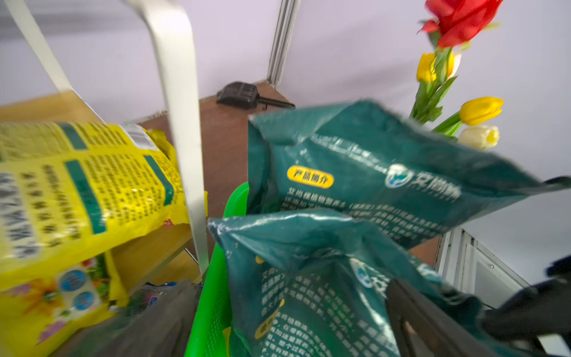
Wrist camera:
To move the bag at (92, 187) to the centre of the picture, should it be slid left or right?
right
Suppose the bag at (92, 187) gets bumped leftward in the photo. Does that move it toward the centre?
no
